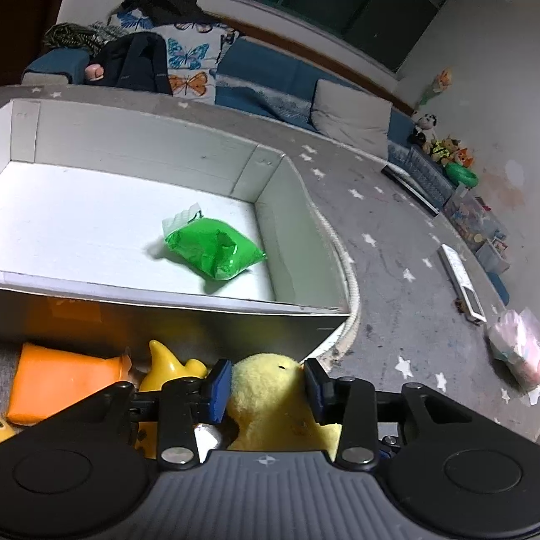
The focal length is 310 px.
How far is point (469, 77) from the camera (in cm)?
164.7
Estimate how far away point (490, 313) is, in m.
0.459
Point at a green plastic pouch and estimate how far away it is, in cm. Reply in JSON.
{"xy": [212, 249], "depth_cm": 21.6}
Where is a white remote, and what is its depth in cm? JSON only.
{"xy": [462, 283], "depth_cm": 42.7}
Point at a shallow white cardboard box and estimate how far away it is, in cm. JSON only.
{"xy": [142, 310], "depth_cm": 12.5}
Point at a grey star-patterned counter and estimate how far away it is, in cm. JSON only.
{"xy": [391, 266], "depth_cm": 37.8}
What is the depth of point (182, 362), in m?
0.175
